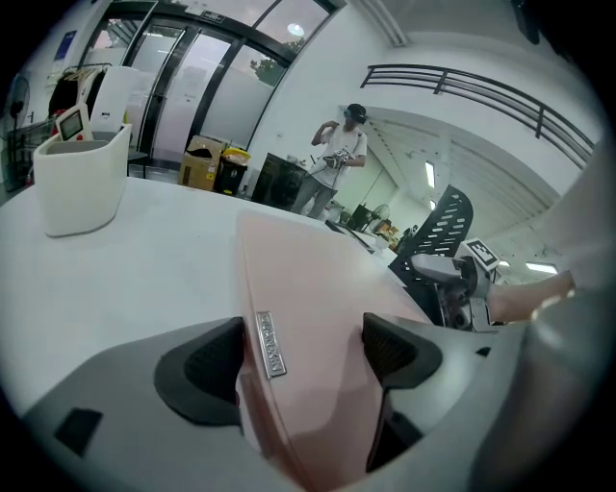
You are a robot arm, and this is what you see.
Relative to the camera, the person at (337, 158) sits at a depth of 1.2 m.
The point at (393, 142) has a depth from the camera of 2.8 m.
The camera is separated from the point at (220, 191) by 2.0 m.
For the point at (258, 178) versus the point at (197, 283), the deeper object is the point at (258, 178).
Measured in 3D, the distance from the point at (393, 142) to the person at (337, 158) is 3.1 m.
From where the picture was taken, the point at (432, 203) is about 3.8 m away.
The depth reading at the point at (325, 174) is 1.4 m.
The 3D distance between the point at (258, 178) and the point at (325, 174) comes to 1.3 m.
